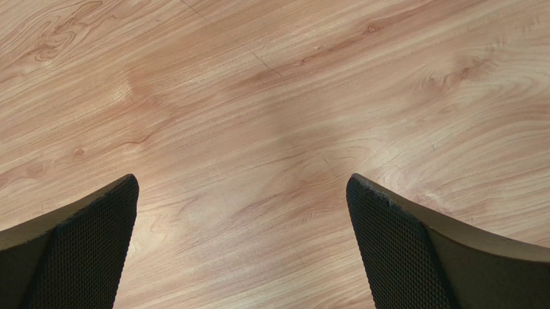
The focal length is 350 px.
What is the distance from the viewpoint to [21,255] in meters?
0.070

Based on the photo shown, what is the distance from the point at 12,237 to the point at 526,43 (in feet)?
0.990

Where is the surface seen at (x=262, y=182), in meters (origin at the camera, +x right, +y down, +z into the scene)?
(-0.010, 0.021, 0.272)

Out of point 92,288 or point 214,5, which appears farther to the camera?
point 214,5

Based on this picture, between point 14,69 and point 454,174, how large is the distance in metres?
0.382

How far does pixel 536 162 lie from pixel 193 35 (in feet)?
0.864

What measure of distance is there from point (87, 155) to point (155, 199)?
0.246ft

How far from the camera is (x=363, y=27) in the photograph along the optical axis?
10.19 inches

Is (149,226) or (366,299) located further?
(149,226)

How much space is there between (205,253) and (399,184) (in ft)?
0.517

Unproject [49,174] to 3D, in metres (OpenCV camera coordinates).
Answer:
(-0.203, 0.018, 0.297)

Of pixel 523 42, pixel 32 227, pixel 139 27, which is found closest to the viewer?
pixel 32 227

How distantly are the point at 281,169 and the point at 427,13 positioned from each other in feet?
0.505

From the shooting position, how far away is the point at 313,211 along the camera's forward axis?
0.877ft

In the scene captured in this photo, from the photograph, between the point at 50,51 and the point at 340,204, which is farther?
the point at 50,51

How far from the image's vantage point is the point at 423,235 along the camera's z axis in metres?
0.091

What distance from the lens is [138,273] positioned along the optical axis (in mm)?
288

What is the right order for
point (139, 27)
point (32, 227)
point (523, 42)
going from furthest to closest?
point (139, 27)
point (523, 42)
point (32, 227)

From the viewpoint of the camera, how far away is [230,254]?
277mm

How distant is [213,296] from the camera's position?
11.01 inches

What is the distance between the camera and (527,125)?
247mm

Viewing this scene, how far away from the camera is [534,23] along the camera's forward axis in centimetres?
24.5

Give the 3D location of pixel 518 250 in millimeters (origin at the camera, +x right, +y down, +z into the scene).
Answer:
(49, 19, 75)
